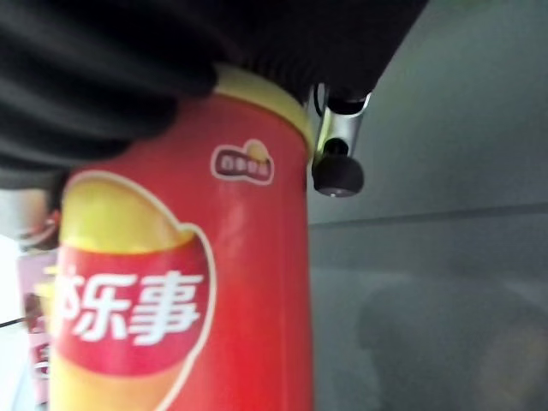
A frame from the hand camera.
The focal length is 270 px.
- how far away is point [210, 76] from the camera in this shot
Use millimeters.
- 57mm
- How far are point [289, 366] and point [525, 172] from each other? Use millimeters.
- 128mm
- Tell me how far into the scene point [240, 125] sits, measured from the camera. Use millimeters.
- 64mm
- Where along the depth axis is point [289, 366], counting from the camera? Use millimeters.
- 67mm
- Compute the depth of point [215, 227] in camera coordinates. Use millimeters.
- 61mm
